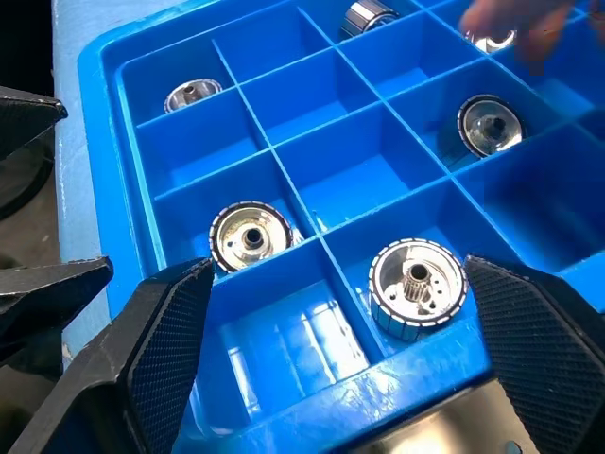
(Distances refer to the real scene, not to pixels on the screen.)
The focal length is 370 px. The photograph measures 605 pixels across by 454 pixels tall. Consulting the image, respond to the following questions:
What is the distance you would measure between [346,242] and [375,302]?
0.088ft

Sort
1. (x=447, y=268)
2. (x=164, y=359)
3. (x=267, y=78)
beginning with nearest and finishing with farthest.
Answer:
1. (x=164, y=359)
2. (x=447, y=268)
3. (x=267, y=78)

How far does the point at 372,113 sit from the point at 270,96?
0.059 metres

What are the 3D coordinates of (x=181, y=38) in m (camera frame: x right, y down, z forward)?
(-0.064, -0.104, 0.207)

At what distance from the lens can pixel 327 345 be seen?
15.2cm

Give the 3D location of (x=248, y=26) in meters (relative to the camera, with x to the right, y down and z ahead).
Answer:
(-0.027, -0.110, 0.206)

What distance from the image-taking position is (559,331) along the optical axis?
67mm

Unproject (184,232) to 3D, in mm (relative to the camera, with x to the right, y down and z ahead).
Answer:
(-54, 3, 179)

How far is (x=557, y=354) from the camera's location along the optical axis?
0.067 meters

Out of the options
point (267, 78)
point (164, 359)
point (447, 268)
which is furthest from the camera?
point (267, 78)

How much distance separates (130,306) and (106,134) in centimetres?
11.8

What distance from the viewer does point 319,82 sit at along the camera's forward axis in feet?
0.672

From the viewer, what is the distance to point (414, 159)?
167 mm

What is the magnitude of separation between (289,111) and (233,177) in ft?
0.210

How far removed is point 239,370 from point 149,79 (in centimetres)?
16.2

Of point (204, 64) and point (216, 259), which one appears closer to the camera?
point (216, 259)

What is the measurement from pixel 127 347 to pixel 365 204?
13.8 centimetres

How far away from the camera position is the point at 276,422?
0.092 meters

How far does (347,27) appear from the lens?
0.218 m

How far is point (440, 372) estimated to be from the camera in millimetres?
94

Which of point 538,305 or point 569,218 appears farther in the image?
point 569,218

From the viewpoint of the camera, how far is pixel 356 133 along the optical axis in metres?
0.179
